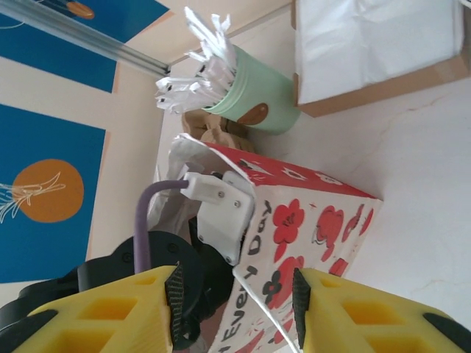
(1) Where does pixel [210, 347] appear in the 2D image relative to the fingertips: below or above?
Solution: Below.
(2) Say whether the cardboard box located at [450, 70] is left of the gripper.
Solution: No.
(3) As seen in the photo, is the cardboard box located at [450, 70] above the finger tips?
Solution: Yes.
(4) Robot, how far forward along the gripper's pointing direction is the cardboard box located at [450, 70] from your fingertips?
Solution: 27.3cm.
